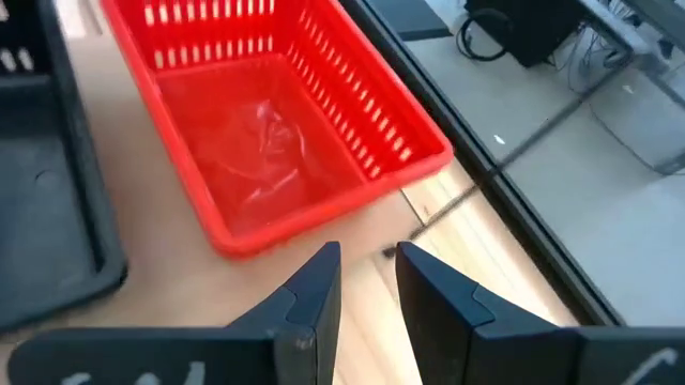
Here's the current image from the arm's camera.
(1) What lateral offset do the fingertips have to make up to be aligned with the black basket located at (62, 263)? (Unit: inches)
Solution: That's 5.2 inches to the left.
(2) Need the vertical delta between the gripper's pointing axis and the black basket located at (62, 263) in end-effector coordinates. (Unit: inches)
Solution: I'd say 1.0 inches down.
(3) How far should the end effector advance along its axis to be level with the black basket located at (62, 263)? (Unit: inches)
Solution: 1.4 inches more.
